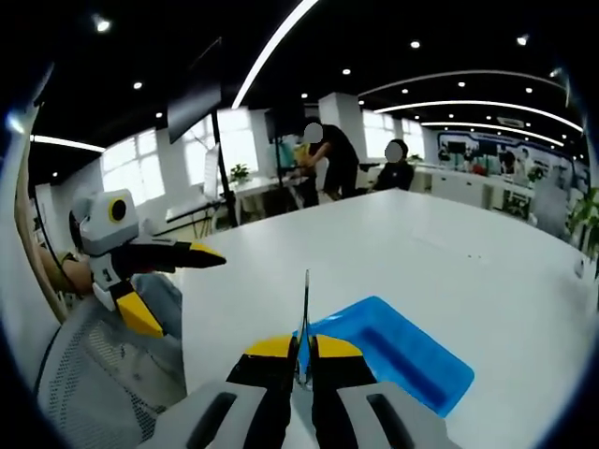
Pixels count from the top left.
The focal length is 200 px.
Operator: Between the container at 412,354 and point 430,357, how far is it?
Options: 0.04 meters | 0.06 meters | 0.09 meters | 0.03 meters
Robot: 0.03 meters
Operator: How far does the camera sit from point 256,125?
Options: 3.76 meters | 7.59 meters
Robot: 3.76 meters
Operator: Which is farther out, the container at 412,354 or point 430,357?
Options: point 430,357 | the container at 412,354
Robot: the container at 412,354
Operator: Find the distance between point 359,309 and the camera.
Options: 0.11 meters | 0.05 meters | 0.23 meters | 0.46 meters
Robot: 0.23 meters
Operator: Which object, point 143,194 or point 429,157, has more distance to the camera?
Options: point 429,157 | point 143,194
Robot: point 429,157
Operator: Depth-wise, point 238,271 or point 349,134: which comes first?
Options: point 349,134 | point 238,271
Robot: point 238,271
